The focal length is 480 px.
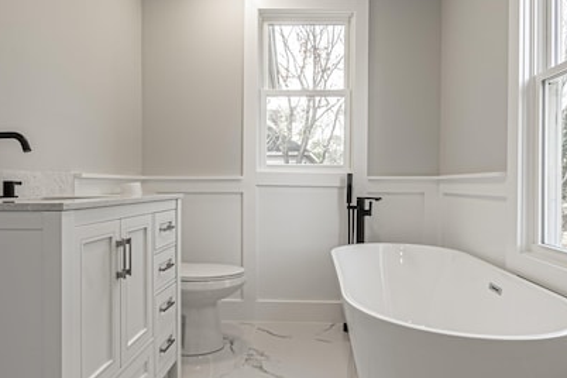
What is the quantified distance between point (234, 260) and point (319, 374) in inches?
45.0

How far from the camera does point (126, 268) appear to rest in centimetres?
165

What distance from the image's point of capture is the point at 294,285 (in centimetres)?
330

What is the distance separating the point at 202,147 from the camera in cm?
333

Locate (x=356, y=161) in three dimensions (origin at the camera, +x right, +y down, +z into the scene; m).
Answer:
(0.50, -0.19, 3.26)

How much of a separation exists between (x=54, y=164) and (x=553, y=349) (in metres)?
2.10

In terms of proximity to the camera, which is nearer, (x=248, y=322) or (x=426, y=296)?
(x=426, y=296)

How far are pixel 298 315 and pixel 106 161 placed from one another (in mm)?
1602

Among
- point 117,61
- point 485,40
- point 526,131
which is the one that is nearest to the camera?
point 526,131

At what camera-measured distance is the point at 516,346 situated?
3.68ft

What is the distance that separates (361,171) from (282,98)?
0.77 m

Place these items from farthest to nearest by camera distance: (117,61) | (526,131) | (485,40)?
(117,61), (485,40), (526,131)

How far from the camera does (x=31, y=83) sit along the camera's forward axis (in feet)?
6.75

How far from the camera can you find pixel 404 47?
3.24m

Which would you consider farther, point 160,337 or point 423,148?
point 423,148

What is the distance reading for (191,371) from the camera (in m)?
2.46

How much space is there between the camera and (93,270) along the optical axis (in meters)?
1.43

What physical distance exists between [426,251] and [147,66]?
7.33ft

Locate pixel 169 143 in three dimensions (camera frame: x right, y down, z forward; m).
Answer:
(-0.79, -0.32, 3.35)

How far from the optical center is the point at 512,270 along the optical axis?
2.05m

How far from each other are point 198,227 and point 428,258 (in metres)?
1.57

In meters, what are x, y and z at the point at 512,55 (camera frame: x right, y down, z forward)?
(1.02, -0.59, 2.06)

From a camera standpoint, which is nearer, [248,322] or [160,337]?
[160,337]
